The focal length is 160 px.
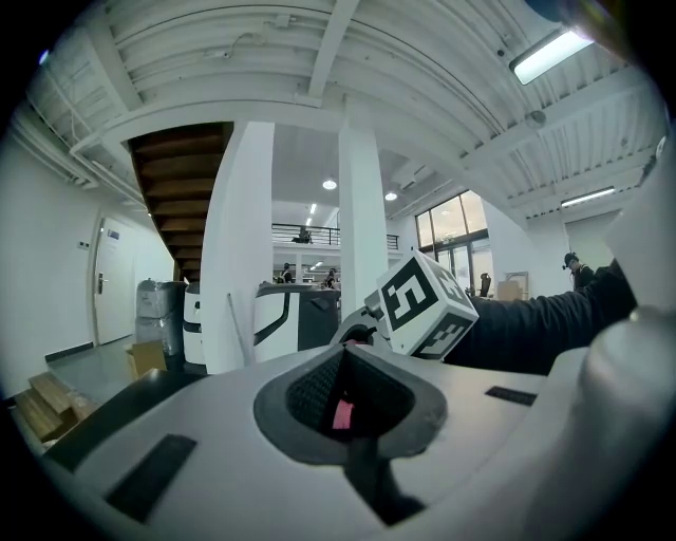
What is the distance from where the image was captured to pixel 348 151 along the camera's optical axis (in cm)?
96.0

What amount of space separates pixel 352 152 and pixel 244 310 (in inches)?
63.01

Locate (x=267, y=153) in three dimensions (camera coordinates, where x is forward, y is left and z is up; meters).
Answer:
(2.036, 1.137, 1.756)

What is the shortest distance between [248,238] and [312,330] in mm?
1207

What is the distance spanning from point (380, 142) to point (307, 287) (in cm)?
149.2

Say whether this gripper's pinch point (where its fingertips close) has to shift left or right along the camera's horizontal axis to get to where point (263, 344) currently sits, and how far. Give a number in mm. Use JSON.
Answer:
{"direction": "left", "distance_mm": 609}

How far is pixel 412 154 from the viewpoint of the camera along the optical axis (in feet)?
4.588

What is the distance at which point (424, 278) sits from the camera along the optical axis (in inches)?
4.69

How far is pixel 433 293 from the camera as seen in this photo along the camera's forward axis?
0.348 feet

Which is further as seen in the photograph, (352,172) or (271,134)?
(271,134)

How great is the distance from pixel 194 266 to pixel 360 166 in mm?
2948

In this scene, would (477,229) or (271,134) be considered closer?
(271,134)

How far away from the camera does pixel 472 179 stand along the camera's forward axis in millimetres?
1632

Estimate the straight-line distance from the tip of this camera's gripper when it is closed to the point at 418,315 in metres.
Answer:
0.053

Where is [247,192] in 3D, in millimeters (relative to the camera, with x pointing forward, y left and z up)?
(1363, 925, 735)

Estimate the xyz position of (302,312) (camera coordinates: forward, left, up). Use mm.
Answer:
(1179, 297, -347)

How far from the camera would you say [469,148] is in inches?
53.59

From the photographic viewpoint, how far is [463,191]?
15.475ft

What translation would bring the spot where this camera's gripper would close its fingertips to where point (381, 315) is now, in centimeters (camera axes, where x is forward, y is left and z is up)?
(5.0, -3.4, 0.3)

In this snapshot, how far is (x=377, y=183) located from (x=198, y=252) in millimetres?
2730

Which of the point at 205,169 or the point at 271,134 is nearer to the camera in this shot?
the point at 205,169

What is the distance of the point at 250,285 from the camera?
5.672ft

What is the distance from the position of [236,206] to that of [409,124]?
1791 mm

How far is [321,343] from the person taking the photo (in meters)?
1.172

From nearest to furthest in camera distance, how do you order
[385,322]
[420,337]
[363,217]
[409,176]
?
1. [420,337]
2. [385,322]
3. [363,217]
4. [409,176]

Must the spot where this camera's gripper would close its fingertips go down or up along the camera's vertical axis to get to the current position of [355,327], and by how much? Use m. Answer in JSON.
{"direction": "down", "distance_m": 0.027}

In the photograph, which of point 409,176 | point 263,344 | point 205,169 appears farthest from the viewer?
point 409,176
